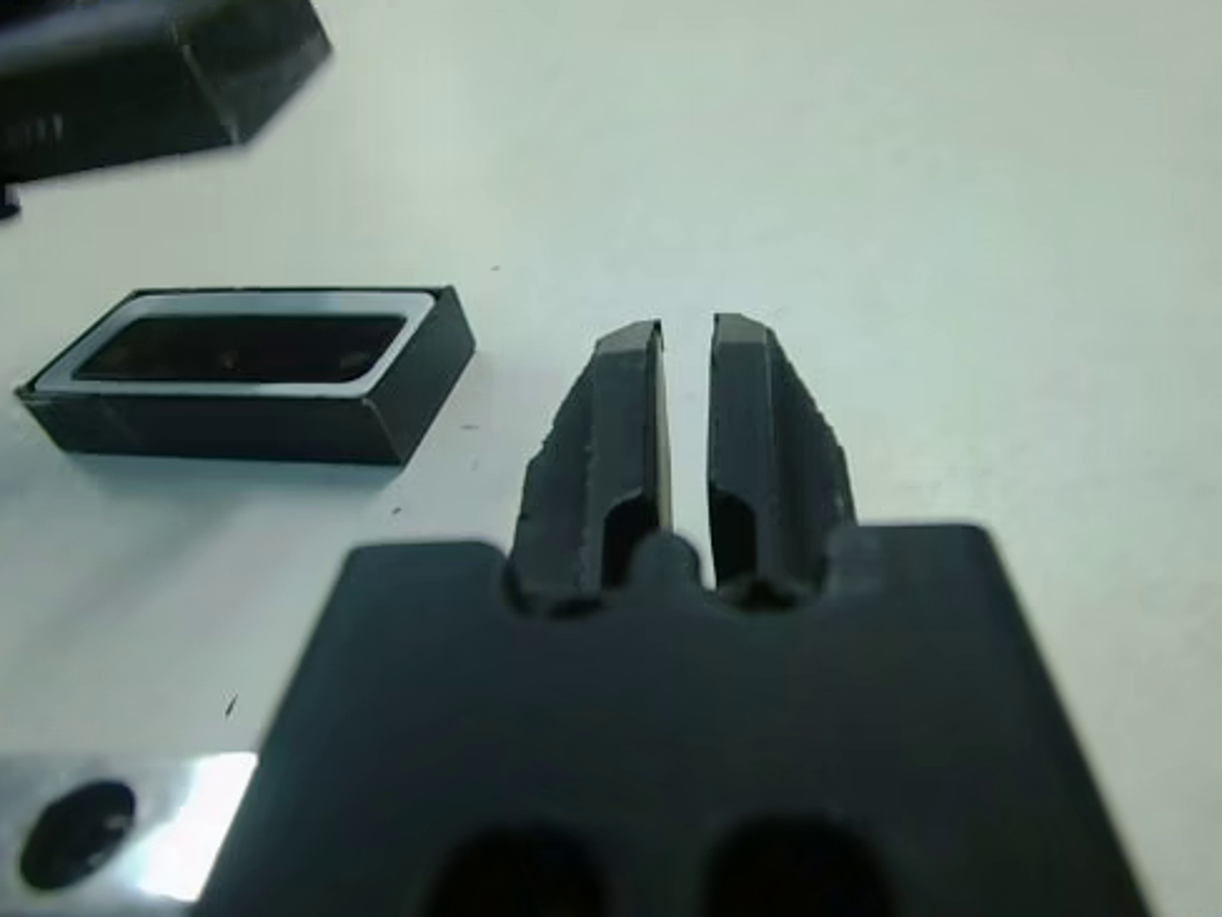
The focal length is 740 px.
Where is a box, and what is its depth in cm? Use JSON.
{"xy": [196, 374], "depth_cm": 18.3}
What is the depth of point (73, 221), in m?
0.326
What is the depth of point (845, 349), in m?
0.194
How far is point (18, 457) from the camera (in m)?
0.201
